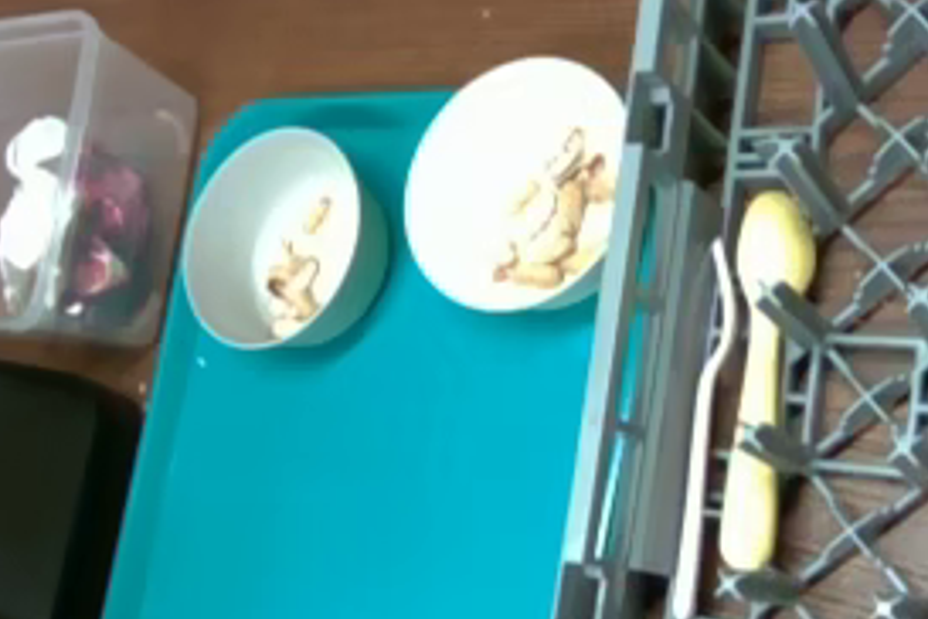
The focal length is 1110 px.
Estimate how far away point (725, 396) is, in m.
0.46
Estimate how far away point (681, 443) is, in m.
0.45
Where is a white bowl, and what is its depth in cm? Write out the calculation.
Location: (535, 96)
Edges: (491, 311), (531, 59)
Span in pixels = sqrt((531 - 491)^2 + (311 - 59)^2) = 255 px
Physical span: about 11.9 cm
Distance = focal length * physical span / span in pixels = 1110 * 11.9 / 255 = 51.8 cm
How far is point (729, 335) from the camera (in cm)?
44.6
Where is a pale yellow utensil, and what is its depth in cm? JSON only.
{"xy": [780, 249], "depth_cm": 44.5}
